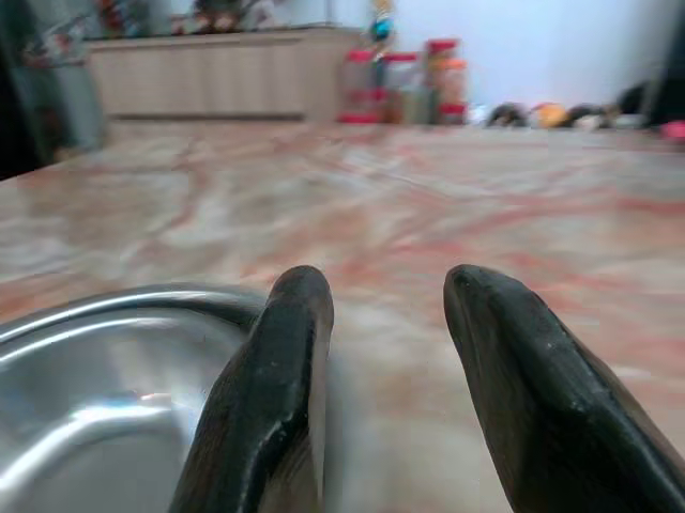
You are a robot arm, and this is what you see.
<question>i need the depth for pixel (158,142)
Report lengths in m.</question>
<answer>0.760 metres</answer>
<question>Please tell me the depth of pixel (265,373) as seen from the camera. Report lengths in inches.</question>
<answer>2.4 inches</answer>
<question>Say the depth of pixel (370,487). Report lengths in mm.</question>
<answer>155 millimetres</answer>
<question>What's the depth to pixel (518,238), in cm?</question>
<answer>34.8 centimetres</answer>
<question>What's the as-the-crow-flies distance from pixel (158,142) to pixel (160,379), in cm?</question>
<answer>68.5 centimetres</answer>
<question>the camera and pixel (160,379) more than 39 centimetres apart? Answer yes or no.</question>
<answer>No</answer>
